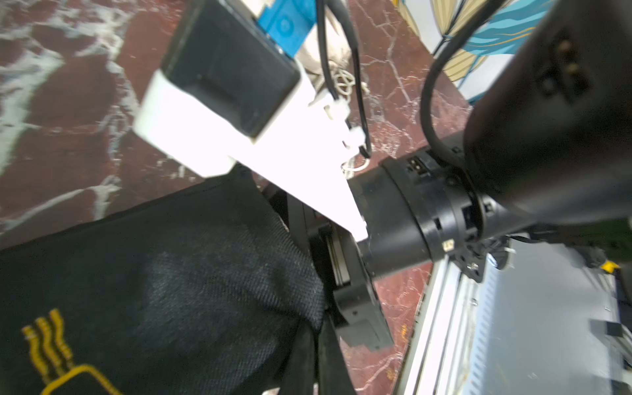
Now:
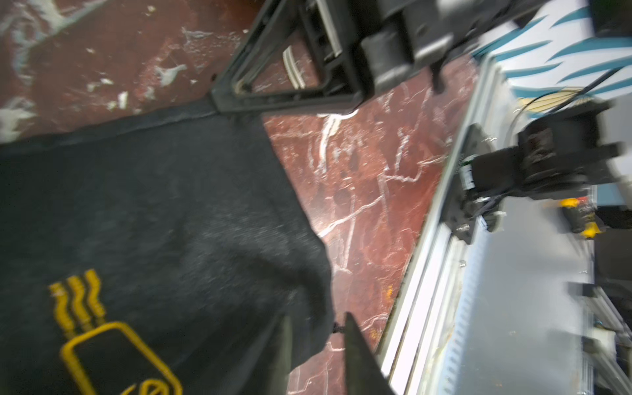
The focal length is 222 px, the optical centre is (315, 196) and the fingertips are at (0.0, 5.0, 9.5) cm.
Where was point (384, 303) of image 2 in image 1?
[399, 343]
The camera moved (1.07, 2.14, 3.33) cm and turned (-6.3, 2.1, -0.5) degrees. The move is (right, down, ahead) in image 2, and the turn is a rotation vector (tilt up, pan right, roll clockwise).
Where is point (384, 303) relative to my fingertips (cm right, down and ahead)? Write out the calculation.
In image 1: (399, 343)
Lens distortion: small
With the camera's turn undone = (399, 343) rotated by (6.3, -2.1, 0.5) degrees = (384, 309)
Shift in y = 309 - 303 = 6 px, too small to triangulate
Depth ≈ 25.4 cm
Right of the camera ≈ 7.9 cm
Down from the camera ≈ 11.5 cm
Offset = (right, down, depth) - fingertips = (7.9, 11.5, 25.4) - (0.0, 5.0, 9.5) = (7.9, 6.5, 15.9) cm
Between the fingers? no
